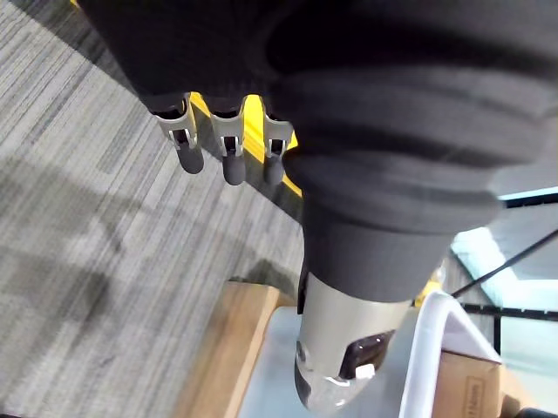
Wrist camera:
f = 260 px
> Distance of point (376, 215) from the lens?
about 0.062 m
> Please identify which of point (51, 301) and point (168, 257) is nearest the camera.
point (51, 301)
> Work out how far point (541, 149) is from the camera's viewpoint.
about 0.056 m
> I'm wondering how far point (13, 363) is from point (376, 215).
about 0.616 m
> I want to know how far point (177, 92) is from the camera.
about 0.089 m
